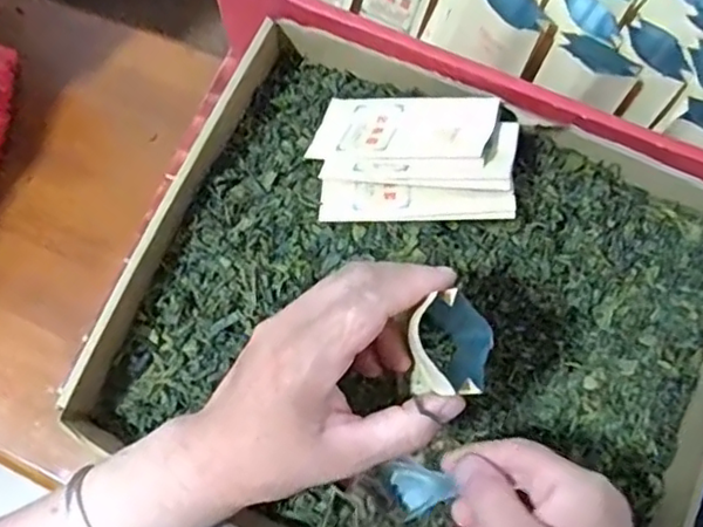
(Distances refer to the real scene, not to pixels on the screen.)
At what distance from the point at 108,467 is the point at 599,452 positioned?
0.869 feet

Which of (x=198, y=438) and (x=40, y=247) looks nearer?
(x=198, y=438)

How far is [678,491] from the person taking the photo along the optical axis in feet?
1.196

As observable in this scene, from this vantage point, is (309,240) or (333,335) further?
(309,240)

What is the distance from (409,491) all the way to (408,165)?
190 millimetres

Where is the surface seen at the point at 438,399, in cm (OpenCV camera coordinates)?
(4.0, 6.2, 31.3)

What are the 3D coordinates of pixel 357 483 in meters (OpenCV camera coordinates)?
(0.004, 0.126, 0.394)

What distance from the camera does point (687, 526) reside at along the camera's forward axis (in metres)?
0.349

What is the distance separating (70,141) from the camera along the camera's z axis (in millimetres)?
627

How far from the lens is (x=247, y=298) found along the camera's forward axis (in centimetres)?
38.2

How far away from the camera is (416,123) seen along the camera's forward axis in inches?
16.00

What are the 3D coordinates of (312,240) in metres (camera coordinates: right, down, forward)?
(-0.022, -0.013, 0.391)

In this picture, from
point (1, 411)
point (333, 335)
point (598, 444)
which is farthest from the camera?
point (1, 411)

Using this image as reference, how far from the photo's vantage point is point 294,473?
0.308 meters

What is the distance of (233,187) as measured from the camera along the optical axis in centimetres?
41.6

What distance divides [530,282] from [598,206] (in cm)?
6.2

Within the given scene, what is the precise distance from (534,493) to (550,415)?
89 millimetres

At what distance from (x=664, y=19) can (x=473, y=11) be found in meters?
0.113

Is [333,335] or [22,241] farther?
[22,241]

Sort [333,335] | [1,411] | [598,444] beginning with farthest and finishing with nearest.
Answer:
[1,411]
[598,444]
[333,335]

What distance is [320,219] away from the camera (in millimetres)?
394

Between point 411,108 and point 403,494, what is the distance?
23.1 centimetres

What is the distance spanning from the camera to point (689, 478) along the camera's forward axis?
1.188 ft
